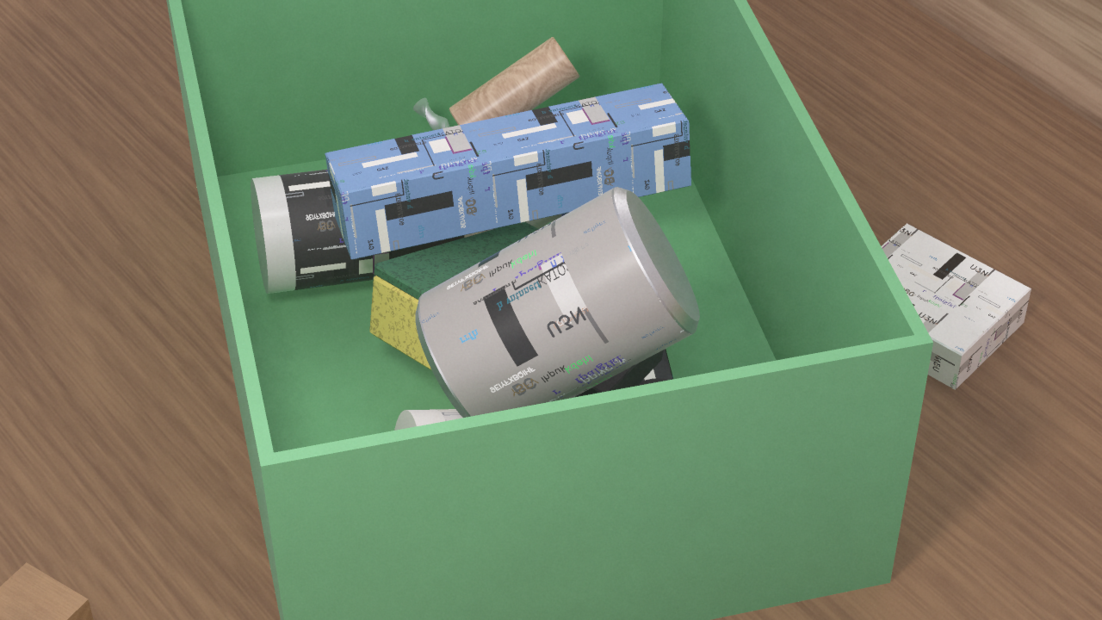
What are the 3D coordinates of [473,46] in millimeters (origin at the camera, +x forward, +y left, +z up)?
(1227, 46, 159)

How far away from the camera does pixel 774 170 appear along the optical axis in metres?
1.074

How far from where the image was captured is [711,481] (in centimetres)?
93.4

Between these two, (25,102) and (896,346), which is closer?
(896,346)

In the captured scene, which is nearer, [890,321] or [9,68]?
[890,321]

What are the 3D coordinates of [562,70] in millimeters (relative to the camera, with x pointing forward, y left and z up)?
(1114, -6, 131)

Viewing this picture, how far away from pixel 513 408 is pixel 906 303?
0.185 metres

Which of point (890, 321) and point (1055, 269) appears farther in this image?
point (1055, 269)

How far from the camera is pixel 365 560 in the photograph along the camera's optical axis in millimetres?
912

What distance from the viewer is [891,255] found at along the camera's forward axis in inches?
45.57

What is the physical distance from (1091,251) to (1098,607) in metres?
0.266

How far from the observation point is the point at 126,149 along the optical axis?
4.169 ft

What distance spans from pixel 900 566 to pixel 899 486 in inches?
2.98

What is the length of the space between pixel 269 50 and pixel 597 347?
0.394 m

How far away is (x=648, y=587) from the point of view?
977 millimetres

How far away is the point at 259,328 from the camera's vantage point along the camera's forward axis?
1151 mm

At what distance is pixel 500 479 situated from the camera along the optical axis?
2.942ft
